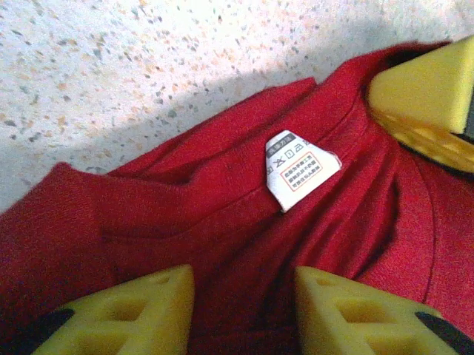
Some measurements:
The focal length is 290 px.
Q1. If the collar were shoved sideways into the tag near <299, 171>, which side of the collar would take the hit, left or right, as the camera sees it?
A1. right

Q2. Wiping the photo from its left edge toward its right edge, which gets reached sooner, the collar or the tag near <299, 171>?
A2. the collar

